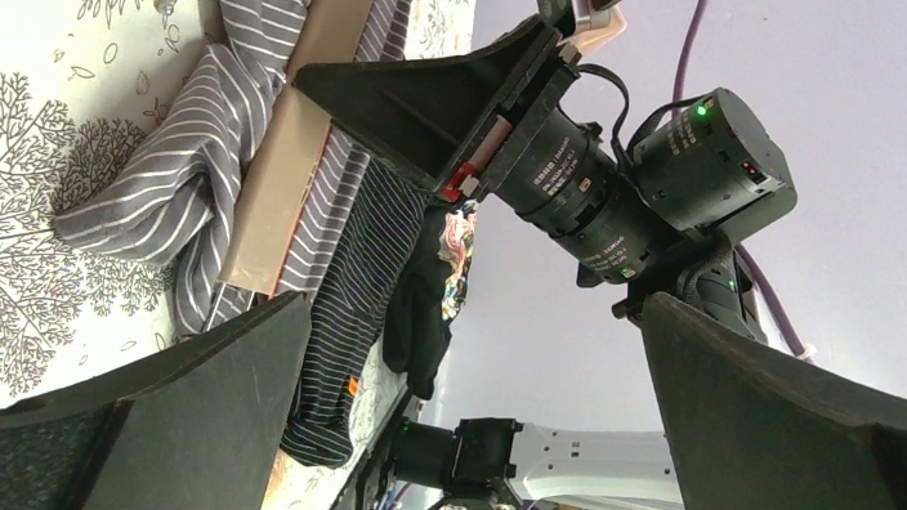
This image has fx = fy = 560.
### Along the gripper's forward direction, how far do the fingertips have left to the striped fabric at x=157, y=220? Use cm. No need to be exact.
5cm

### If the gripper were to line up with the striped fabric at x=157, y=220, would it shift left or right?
left

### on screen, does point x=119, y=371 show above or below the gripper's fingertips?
below

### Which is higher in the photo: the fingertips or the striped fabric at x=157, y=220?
the striped fabric at x=157, y=220

